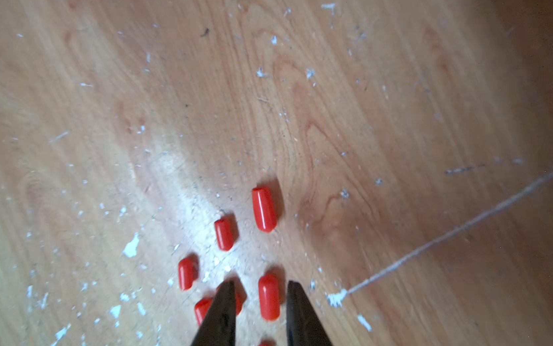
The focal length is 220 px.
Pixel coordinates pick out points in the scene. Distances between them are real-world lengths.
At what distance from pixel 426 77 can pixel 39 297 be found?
12.42 inches

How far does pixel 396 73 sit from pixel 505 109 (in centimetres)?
5.1

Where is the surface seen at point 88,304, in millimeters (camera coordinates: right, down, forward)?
(-148, 97, 170)

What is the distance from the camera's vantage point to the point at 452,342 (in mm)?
126

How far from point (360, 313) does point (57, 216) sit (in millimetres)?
226

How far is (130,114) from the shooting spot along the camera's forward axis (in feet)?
0.478

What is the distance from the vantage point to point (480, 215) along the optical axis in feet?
0.383

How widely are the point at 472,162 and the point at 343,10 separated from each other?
9.6cm

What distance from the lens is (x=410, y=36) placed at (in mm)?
113

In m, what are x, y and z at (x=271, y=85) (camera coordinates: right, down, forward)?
(-0.003, -0.047, 0.127)

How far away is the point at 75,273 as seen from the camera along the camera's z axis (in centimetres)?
16.9

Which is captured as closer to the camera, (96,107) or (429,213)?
(429,213)

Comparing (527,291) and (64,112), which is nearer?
(527,291)

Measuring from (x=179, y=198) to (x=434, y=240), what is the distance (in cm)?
15.0

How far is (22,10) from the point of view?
0.503 feet

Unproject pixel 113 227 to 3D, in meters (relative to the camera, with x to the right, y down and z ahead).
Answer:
(-0.120, 0.037, 0.158)

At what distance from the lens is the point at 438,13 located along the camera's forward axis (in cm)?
11.0

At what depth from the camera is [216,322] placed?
0.233 feet

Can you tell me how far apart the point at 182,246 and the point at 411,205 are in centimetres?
14.1

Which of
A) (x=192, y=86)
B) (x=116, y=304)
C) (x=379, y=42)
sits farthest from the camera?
(x=116, y=304)

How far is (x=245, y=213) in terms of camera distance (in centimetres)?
13.8

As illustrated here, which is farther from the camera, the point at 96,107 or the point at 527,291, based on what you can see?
the point at 96,107

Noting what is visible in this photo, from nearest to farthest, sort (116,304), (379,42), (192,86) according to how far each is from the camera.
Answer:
(379,42) < (192,86) < (116,304)
